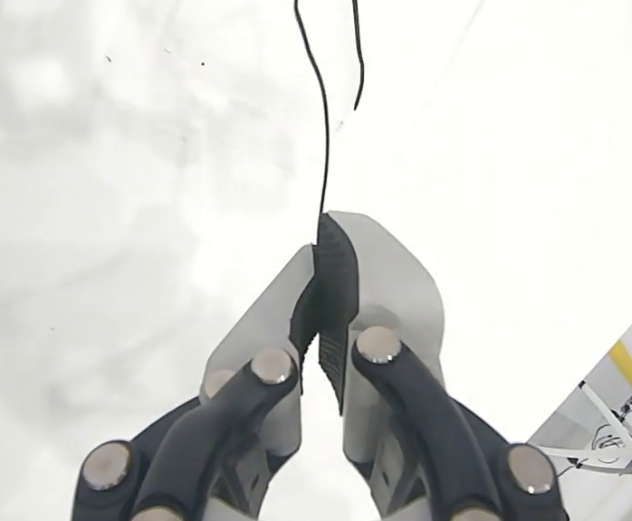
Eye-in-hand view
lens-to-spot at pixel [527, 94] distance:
242mm
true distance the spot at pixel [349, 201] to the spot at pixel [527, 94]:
126mm
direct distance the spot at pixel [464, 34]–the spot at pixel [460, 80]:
23mm
